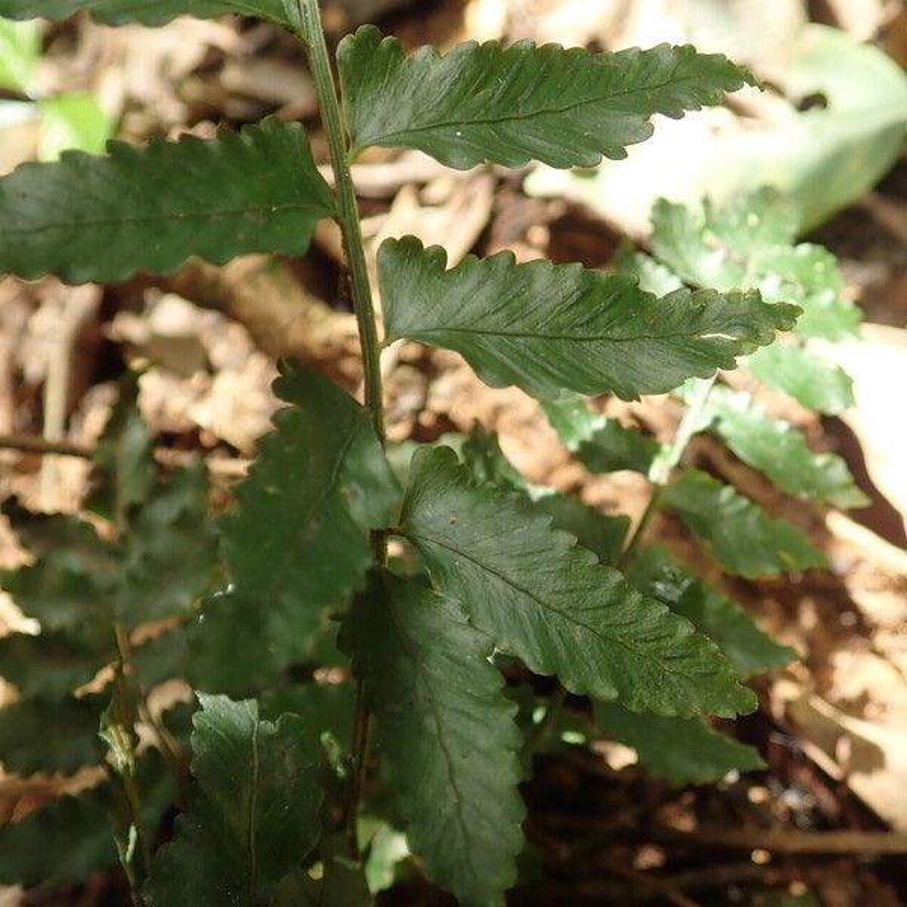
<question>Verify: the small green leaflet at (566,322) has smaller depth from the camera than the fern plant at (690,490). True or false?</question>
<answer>true</answer>
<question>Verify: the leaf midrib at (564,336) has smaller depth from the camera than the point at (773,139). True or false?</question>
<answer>true</answer>
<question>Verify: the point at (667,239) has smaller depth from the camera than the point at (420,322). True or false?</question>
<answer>false</answer>
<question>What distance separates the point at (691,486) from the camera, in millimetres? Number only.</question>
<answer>236</answer>
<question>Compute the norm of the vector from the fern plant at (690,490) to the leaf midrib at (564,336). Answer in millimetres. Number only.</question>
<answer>69</answer>
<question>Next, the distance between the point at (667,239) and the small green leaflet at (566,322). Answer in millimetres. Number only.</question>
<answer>68</answer>
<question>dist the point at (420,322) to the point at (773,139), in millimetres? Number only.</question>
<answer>158</answer>
